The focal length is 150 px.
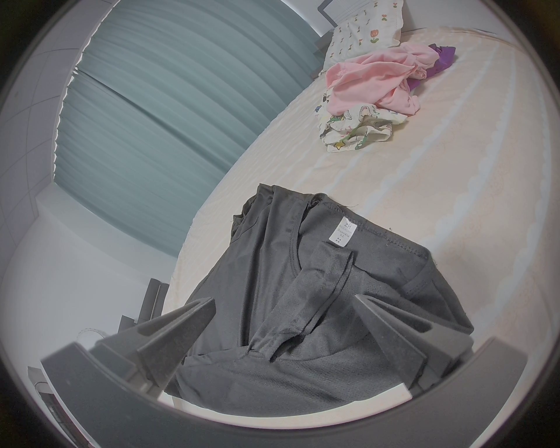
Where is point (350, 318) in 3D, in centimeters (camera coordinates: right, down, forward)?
(6.2, 8.2, 11.3)

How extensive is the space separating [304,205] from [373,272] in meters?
0.125

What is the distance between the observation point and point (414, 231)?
10.9 centimetres

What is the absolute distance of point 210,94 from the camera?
99.1cm

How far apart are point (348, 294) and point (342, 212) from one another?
90 millimetres

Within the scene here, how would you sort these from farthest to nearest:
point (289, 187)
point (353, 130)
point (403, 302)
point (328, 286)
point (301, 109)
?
1. point (301, 109)
2. point (289, 187)
3. point (353, 130)
4. point (328, 286)
5. point (403, 302)

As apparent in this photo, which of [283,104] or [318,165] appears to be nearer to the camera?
[318,165]

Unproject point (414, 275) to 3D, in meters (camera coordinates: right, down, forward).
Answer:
(0.108, 0.041, 0.092)

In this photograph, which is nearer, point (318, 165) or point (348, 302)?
point (348, 302)

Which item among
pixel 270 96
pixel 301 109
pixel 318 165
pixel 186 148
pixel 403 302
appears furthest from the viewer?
pixel 186 148

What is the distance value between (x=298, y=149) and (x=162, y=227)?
7.189ft

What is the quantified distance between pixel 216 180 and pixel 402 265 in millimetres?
1702

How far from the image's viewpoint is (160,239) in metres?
1.883

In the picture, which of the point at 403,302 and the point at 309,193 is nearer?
the point at 403,302

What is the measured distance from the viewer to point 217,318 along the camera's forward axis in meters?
0.248

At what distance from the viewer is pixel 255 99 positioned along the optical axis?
110.2 cm

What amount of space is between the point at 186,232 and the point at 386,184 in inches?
90.23

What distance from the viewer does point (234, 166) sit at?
109.2cm

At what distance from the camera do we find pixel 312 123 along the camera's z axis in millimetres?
403

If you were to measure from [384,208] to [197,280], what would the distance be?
1.737 feet

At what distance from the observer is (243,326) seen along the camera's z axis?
19.3cm

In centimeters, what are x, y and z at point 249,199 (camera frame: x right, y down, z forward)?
(-7.9, -6.4, 38.8)

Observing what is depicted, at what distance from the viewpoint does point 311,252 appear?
0.183 meters
